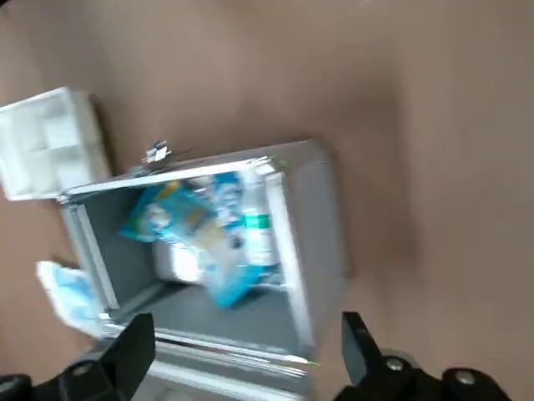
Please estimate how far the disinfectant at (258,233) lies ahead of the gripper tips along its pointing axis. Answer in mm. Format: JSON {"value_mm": 150}
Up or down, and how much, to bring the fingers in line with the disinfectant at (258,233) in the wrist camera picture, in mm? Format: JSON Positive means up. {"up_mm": 8}
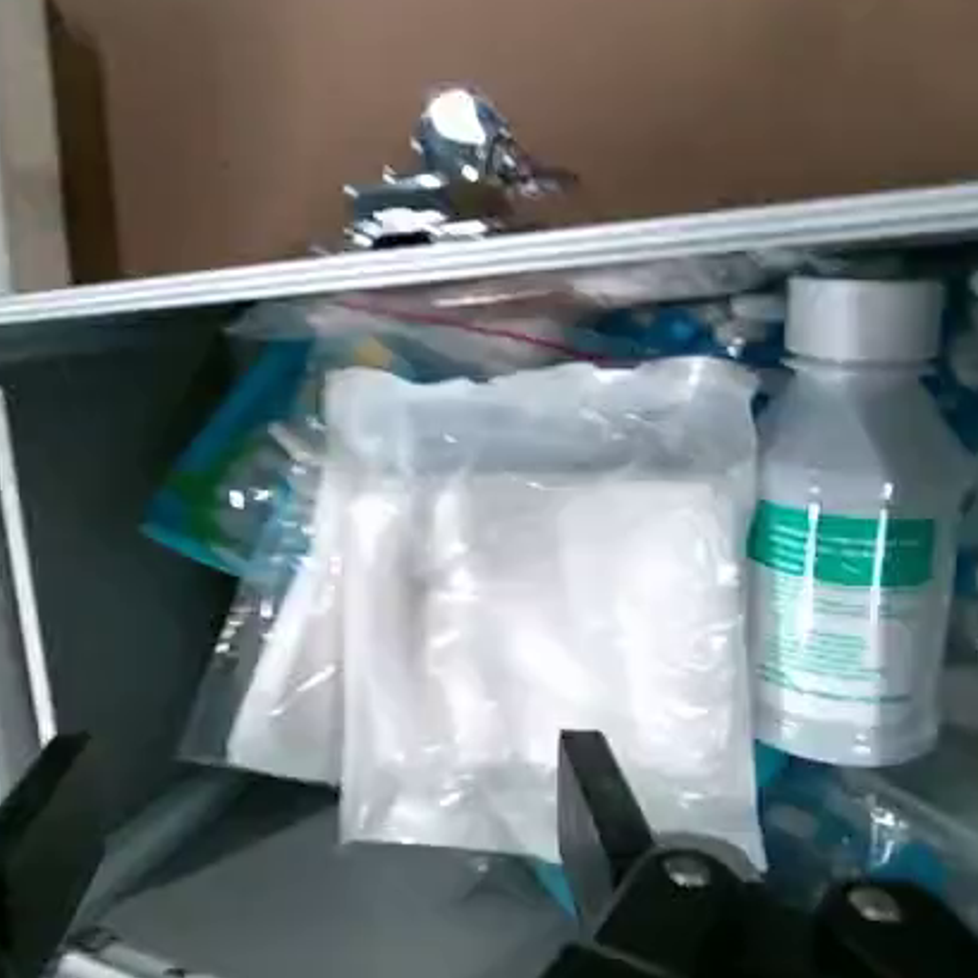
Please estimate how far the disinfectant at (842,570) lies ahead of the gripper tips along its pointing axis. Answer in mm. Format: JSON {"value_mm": 30}
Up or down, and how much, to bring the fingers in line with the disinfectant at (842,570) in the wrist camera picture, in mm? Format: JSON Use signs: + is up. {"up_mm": 23}
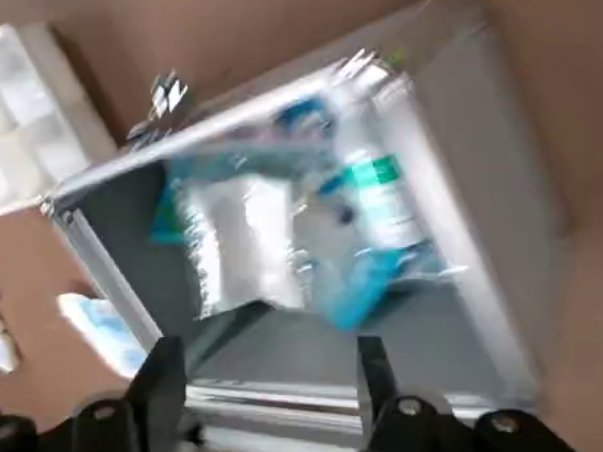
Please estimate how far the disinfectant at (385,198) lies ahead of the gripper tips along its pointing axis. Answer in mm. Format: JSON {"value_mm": 111}
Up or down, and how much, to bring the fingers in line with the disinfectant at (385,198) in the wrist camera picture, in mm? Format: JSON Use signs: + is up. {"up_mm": 30}
